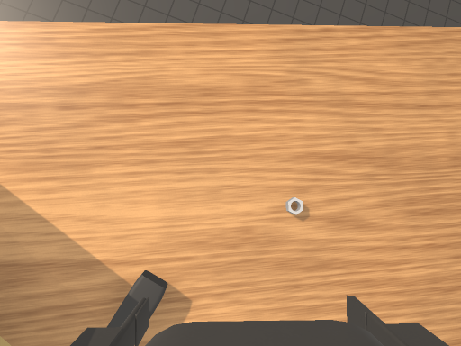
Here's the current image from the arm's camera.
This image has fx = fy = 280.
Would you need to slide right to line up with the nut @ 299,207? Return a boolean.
True
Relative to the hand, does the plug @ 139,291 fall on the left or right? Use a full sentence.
Relative to the gripper, the plug @ 139,291 is on the left.
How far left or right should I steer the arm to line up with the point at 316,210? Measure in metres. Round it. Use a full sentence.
In the left-right direction, the point at 316,210 is displaced from the claw by 0.05 m right.
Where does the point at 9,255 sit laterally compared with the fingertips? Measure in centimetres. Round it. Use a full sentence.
I need to move sideways to line up with the point at 9,255, and the move is 13 cm left.
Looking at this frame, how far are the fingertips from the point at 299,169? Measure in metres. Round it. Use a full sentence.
The distance from the fingertips to the point at 299,169 is 0.09 m.
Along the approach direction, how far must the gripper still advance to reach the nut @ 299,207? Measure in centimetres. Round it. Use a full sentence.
The approach-axis offset between the TCP and the nut @ 299,207 is 4 cm.
